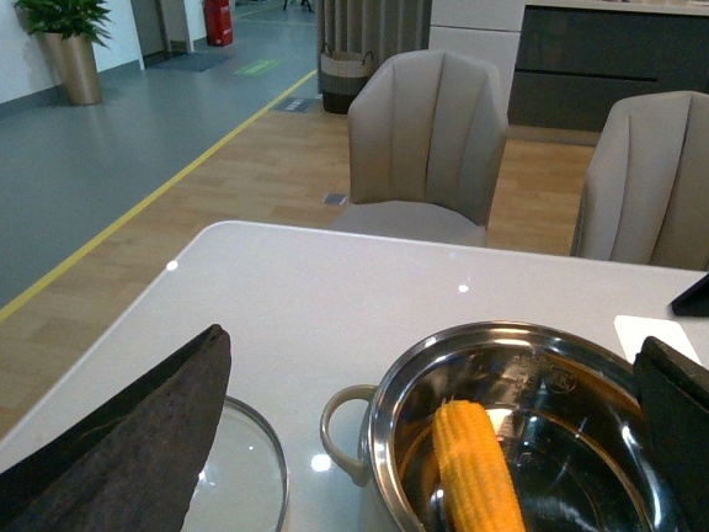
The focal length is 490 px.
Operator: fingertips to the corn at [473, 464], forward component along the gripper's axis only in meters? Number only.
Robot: 0.139
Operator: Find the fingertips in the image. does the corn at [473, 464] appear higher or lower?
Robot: lower
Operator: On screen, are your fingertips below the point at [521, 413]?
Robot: no
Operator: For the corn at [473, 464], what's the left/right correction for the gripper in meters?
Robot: right 0.052
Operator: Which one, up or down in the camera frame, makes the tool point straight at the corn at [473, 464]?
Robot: down
